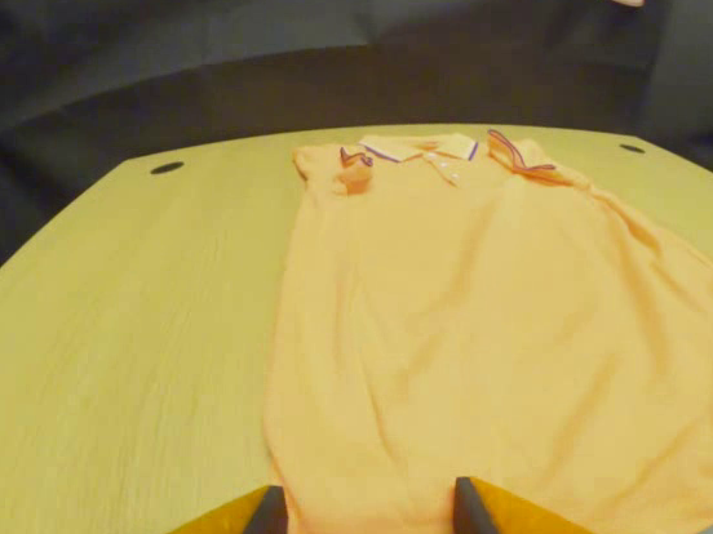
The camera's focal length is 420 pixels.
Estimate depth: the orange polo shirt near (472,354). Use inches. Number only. 9.3
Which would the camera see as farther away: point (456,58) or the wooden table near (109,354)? point (456,58)
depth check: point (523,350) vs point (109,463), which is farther point (523,350)
